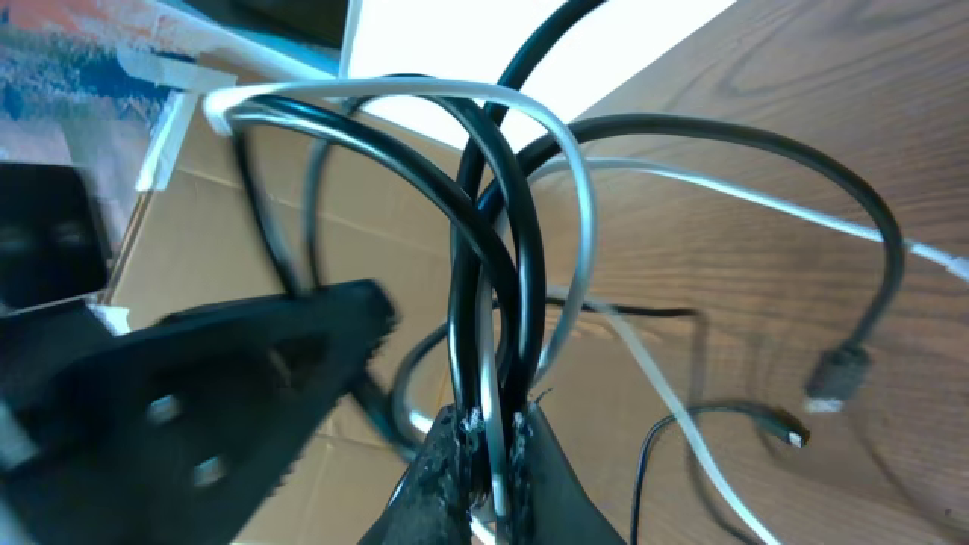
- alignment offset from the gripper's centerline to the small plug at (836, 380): right: 8.2 inches; down: 4.2 inches
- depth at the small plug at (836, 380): 11.3 inches
